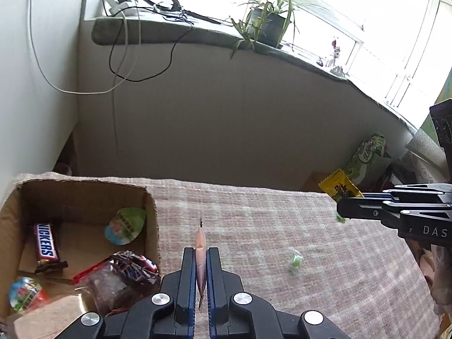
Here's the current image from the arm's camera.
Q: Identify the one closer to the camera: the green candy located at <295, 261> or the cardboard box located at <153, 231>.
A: The nearer one is the cardboard box.
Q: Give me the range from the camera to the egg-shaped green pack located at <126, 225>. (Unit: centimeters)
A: Depth: 24.2cm.
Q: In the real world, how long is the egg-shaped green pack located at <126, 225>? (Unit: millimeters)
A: I make the egg-shaped green pack located at <126, 225> about 52mm.
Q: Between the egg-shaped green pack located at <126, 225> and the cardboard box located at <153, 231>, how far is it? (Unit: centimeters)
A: 4.5cm or so.
